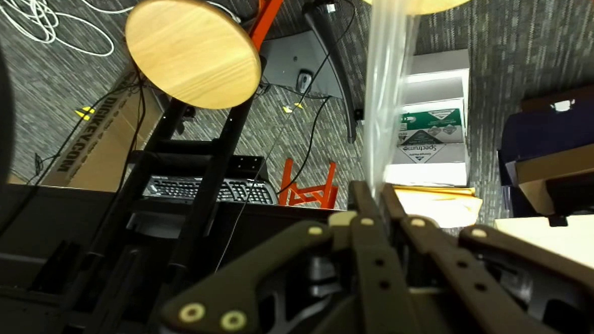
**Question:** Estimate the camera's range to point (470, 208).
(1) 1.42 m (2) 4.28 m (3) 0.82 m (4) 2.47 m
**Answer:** 1

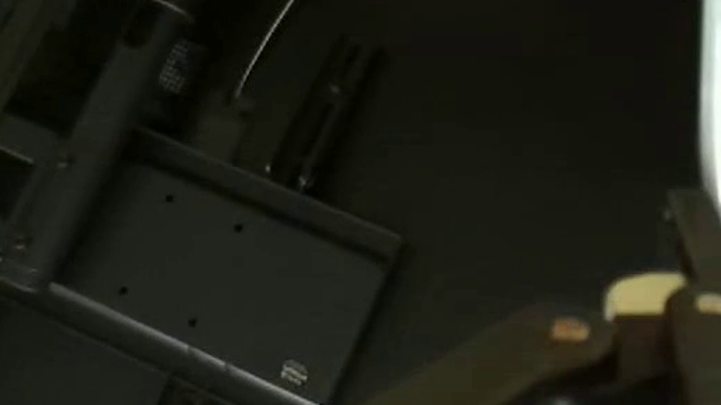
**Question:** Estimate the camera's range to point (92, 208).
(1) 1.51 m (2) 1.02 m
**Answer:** 2

